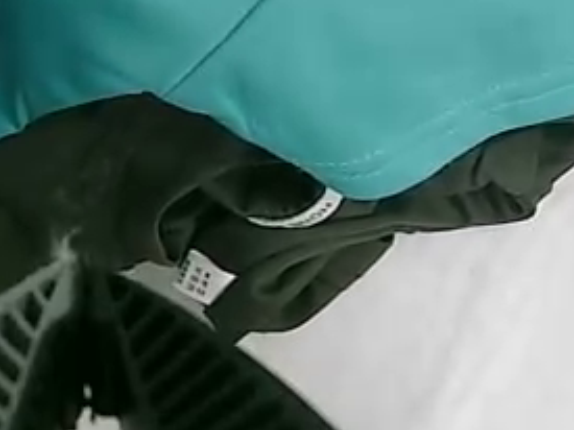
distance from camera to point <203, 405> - 10.2 cm
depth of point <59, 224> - 25.6 cm
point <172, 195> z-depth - 24.9 cm
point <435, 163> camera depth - 24.5 cm
